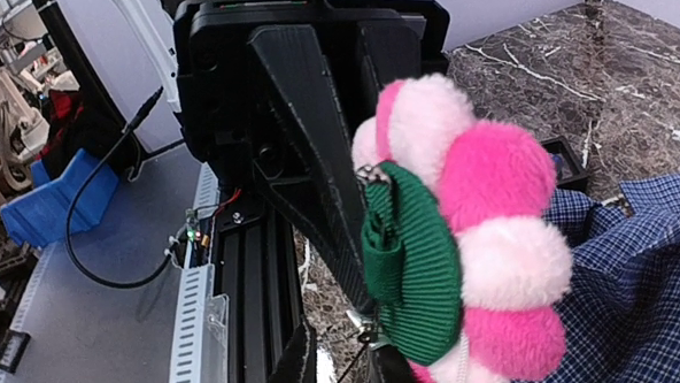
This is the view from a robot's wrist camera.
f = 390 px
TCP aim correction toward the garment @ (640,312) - 18.8 cm to the right, 9.0 cm down
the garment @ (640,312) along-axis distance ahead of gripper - 5.7 cm
